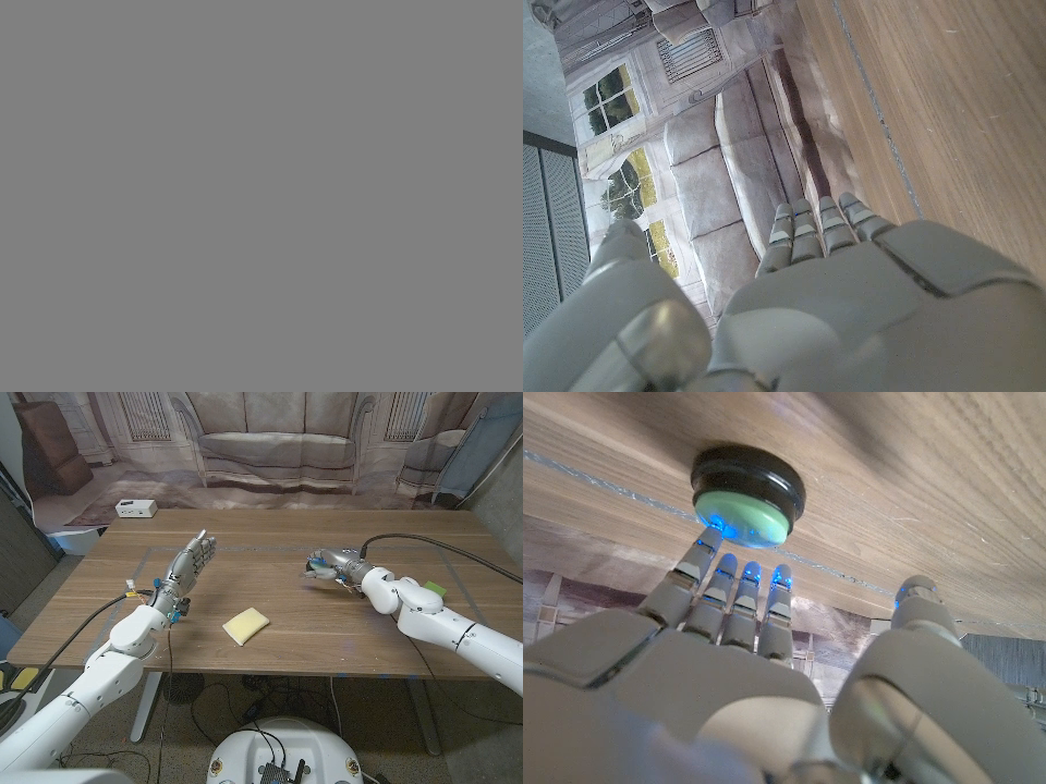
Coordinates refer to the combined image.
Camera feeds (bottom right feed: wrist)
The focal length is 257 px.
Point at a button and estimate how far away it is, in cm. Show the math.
Pixel: (746, 493)
Edge pixels: (692, 468), (796, 520)
Span in the image = √((796 - 692)² + (520 - 468)²) = 116 px
Physical span ≈ 7.3 cm
Depth = focal length · physical span / span in the image = 257 · 7.3 / 116 = 16.2 cm
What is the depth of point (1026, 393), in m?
0.097
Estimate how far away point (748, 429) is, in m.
0.140
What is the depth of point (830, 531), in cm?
24.6
